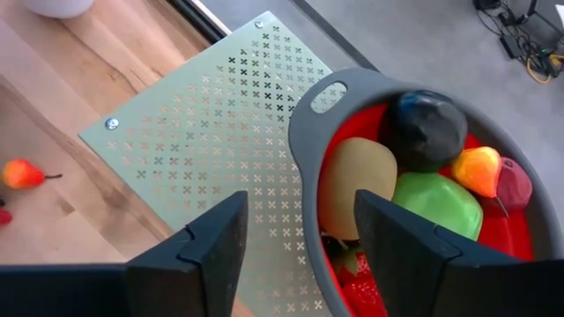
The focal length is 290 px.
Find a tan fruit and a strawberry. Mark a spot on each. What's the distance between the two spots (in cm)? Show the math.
Tan fruit: pixel (361, 165), depth ≈ 18.6 cm
Strawberry: pixel (361, 293), depth ≈ 18.1 cm
Difference in the image plane ≈ 8.1 cm
Depth difference = 18.6 − 18.1 = 0.5 cm
Total distance = √(difference in the image plane² + depth difference²) = √(8.1² + 0.5²) = 8.1 cm
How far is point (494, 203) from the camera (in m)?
0.197
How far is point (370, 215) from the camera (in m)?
0.091
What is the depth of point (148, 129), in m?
0.228
